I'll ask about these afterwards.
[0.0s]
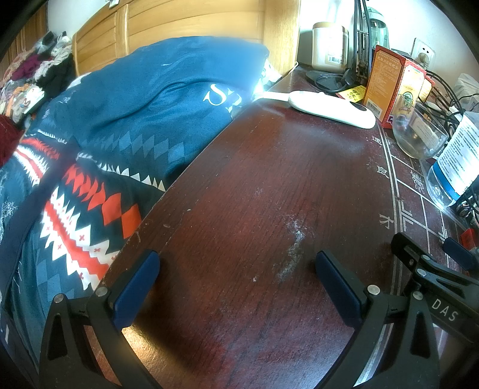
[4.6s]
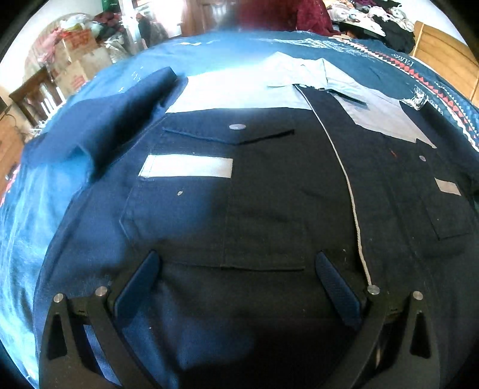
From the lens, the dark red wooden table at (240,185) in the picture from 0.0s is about 12.8 cm away.
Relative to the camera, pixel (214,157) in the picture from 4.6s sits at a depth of 15.4 cm.
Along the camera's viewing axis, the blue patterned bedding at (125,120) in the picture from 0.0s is 17.2 cm out.
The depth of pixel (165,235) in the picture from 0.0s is 10.6 cm.
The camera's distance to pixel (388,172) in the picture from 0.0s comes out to 14.7 cm.
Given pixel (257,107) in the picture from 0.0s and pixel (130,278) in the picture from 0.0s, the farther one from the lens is pixel (257,107) in the picture from 0.0s.
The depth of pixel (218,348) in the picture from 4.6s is 7.3 cm.
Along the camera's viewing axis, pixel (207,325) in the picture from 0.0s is 7.8 cm out.
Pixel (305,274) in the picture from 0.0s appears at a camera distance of 9.4 cm.
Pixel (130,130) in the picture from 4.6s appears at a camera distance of 18.7 cm.
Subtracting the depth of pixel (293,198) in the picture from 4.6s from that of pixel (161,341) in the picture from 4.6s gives -5.5 cm.
